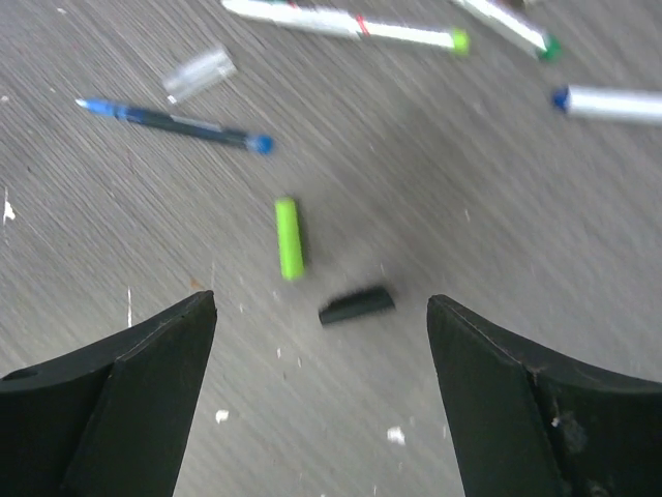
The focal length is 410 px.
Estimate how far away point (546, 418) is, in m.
0.069
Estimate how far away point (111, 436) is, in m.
0.078
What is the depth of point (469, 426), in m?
0.106
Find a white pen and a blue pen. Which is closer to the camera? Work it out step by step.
White pen: pixel (577, 100), depth ≈ 19.1 cm
Blue pen: pixel (261, 144), depth ≈ 22.0 cm
Depths: 19.1 < 22.0
Closer: white pen
